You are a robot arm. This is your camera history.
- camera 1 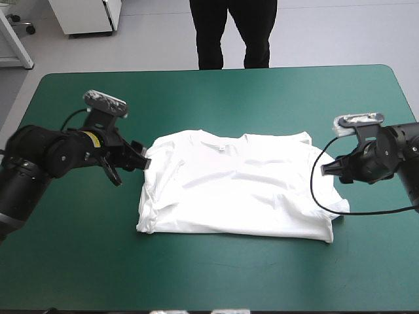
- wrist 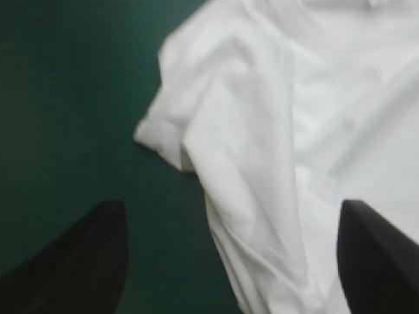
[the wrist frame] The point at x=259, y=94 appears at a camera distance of 32.0 centimetres.
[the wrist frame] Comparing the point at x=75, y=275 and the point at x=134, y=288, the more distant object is the point at x=134, y=288.
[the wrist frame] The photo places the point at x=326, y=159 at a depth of 34.0 centimetres.
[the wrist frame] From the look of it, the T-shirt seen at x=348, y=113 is 34.4 centimetres from the camera.
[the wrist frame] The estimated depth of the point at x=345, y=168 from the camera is 34.0 centimetres.
